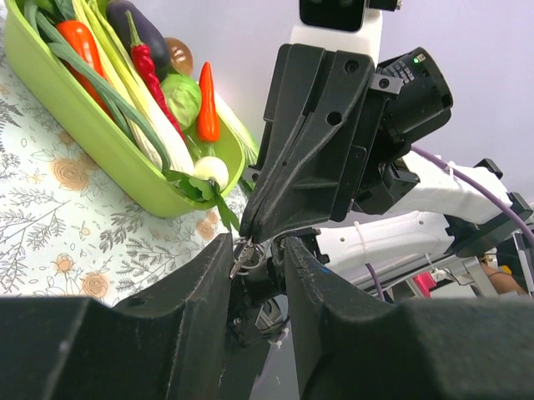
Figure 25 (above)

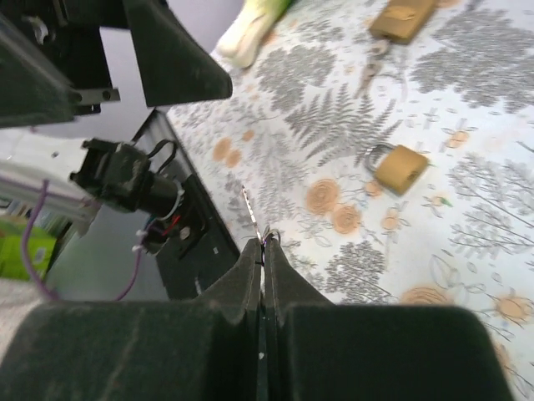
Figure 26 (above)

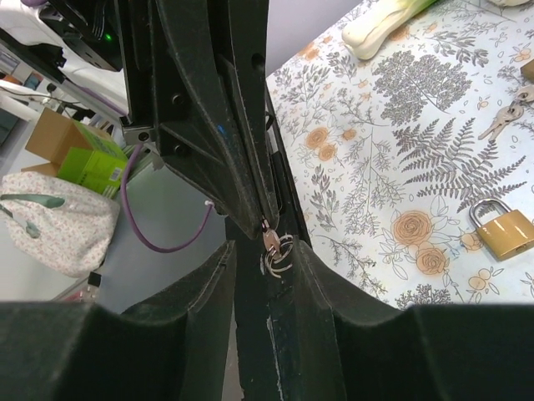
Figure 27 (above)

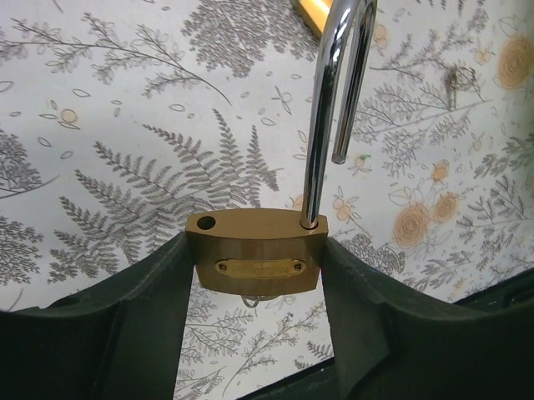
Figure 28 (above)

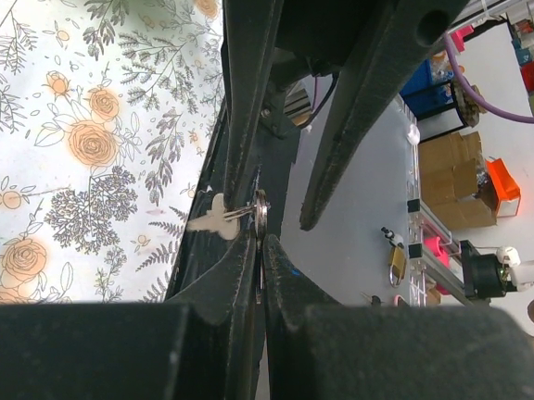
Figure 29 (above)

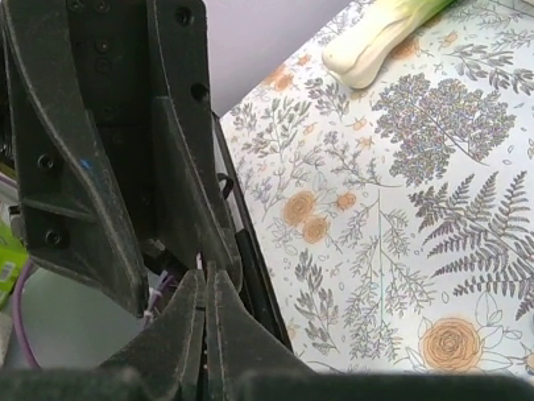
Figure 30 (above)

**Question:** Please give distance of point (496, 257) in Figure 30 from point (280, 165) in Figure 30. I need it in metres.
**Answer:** 0.271 metres

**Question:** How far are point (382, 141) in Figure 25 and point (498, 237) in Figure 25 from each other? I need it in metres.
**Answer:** 0.293 metres

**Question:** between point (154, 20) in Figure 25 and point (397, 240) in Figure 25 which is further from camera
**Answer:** point (154, 20) in Figure 25

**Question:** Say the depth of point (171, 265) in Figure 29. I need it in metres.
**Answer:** 0.331 metres

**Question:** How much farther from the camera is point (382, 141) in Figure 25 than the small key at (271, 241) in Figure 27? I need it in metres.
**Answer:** 0.131 metres

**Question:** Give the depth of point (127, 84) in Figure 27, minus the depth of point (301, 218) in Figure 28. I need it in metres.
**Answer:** 0.039 metres

